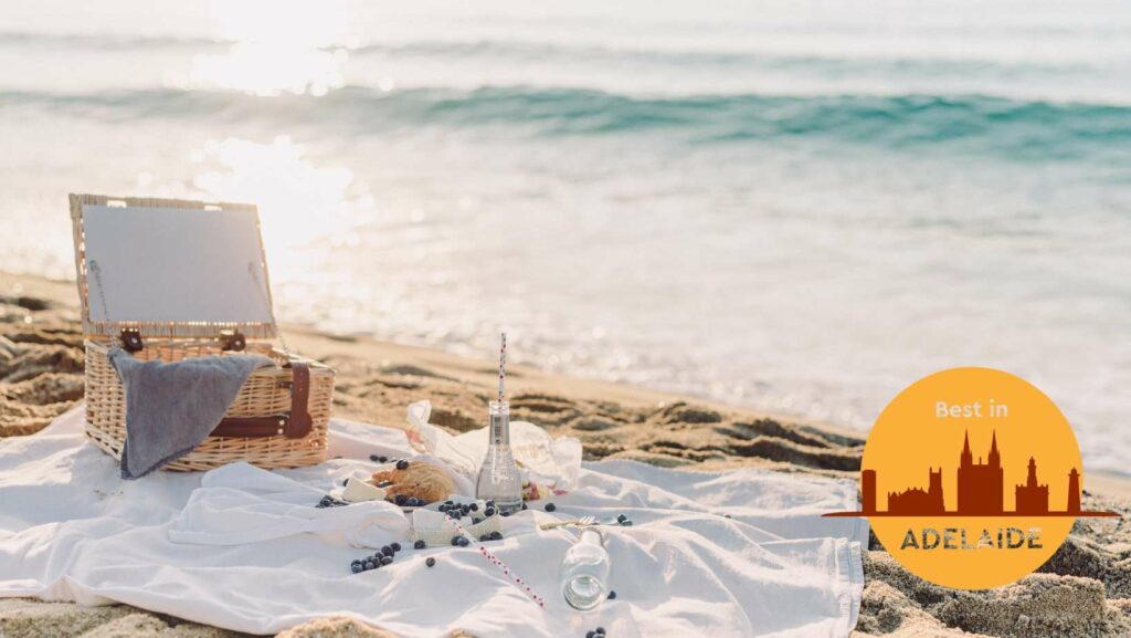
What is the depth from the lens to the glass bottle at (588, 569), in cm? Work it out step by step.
Opposite edges: (588, 527), (585, 611)
Physical size across the line of sight ≈ 20.9 cm
Size in the image = √((588 − 585)² + (611 − 527)²) = 84 px
Focal length ≈ 1090 px
Distance = focal length × physical size ÷ size in the image = 1090 × 20.9 ÷ 84 = 271.2 cm
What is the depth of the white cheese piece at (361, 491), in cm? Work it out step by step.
Opposite edges: (340, 494), (387, 494)
Physical size across the line of sight ≈ 13.9 cm
Size in the image = 387 − 340 = 47 px
Distance = focal length × physical size ÷ size in the image = 1090 × 13.9 ÷ 47 = 322.4 cm
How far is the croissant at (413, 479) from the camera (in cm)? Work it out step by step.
Opposite edges: (371, 478), (456, 484)
Physical size across the line of sight ≈ 26.3 cm
Size in the image = √((456 − 371)² + (484 − 478)²) = 85 px
Distance = focal length × physical size ÷ size in the image = 1090 × 26.3 ÷ 85 = 337.3 cm
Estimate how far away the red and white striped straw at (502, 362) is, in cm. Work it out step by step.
Opposite edges: (503, 332), (501, 402)
Physical size across the line of sight ≈ 20.3 cm
Size in the image = √((503 − 501)² + (402 − 332)²) = 70 px
Distance = focal length × physical size ÷ size in the image = 1090 × 20.3 ÷ 70 = 316.1 cm
